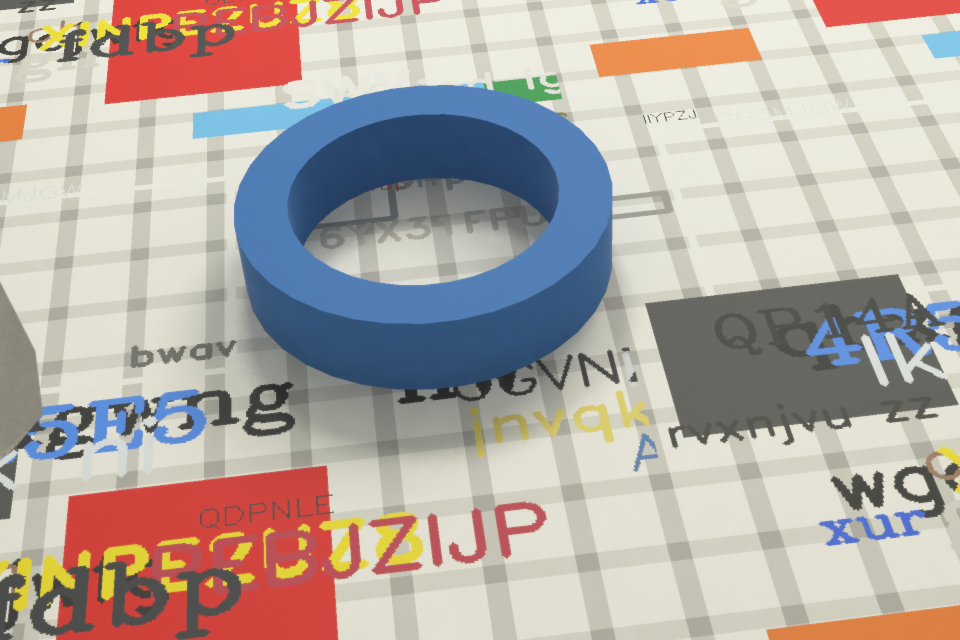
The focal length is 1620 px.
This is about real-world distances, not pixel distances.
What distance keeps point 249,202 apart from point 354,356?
60mm

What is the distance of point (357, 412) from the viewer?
426 millimetres

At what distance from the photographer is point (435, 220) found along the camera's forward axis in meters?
0.48

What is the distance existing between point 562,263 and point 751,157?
98 millimetres

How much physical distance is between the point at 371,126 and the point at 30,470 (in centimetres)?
14.2

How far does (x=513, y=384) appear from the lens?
0.43m

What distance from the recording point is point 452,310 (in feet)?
1.37

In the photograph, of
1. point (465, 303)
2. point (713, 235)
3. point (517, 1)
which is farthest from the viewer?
point (517, 1)

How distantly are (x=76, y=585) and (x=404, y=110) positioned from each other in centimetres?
17.4

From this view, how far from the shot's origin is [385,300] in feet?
1.38

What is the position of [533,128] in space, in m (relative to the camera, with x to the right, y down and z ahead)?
(0.016, -0.056, 0.473)

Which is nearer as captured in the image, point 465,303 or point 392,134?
point 465,303

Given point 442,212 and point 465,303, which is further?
point 442,212

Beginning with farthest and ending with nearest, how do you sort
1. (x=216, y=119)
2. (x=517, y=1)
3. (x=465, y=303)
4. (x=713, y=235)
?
(x=517, y=1)
(x=216, y=119)
(x=713, y=235)
(x=465, y=303)

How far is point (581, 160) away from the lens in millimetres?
461

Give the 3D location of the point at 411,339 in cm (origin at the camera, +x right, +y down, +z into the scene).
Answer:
(-1.8, 0.5, 41.9)

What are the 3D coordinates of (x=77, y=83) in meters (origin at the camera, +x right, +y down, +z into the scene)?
(-0.135, -0.079, 0.544)

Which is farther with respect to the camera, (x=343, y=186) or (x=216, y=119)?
(x=216, y=119)

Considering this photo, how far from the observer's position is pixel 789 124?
1.670 ft

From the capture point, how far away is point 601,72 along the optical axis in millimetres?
535

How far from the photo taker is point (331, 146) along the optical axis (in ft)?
1.56

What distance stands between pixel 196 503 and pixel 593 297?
0.397 ft

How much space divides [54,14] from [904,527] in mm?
352
